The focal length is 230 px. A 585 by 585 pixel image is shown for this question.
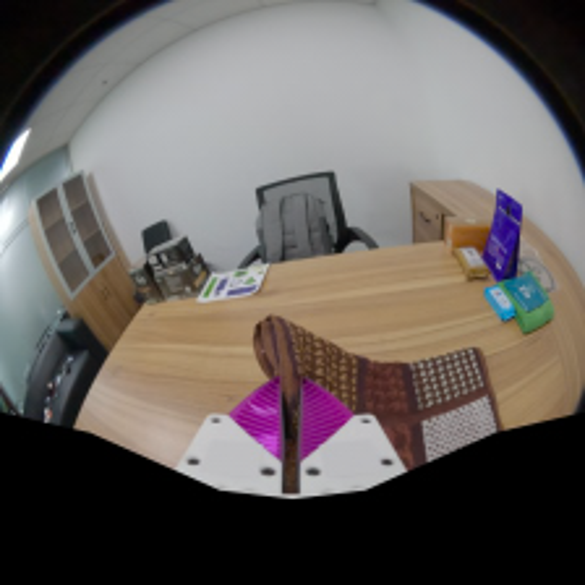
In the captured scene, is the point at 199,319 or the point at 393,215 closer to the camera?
the point at 199,319

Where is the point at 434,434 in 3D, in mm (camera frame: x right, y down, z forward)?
(172, 174, 192)

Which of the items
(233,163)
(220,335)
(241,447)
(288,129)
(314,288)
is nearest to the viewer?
(241,447)

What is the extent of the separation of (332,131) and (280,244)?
948 mm

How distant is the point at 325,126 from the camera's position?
1.22 meters

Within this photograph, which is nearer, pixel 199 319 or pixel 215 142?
pixel 199 319

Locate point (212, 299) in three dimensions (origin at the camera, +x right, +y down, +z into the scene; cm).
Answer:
(-21.7, 2.0, 59.5)

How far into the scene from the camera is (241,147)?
134.9 centimetres

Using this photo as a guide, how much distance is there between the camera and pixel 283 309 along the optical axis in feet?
1.60

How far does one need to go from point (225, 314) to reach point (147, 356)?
0.24 m

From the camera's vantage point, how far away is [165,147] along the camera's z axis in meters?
1.33

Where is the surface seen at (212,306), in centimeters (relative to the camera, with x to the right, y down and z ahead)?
(-20.6, 3.9, 56.4)

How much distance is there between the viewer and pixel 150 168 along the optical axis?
1437 mm

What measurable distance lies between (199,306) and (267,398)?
524mm

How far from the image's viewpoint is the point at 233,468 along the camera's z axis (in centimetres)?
6.2

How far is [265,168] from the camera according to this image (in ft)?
4.71

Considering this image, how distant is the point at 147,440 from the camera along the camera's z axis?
281 millimetres

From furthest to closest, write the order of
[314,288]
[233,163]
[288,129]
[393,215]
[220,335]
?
1. [393,215]
2. [233,163]
3. [288,129]
4. [314,288]
5. [220,335]

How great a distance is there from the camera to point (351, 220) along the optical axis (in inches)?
63.09

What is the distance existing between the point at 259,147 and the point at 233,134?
22.5 cm

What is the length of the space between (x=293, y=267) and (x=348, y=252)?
1.25 m

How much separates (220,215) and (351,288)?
1496mm

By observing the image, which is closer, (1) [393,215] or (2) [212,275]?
(2) [212,275]
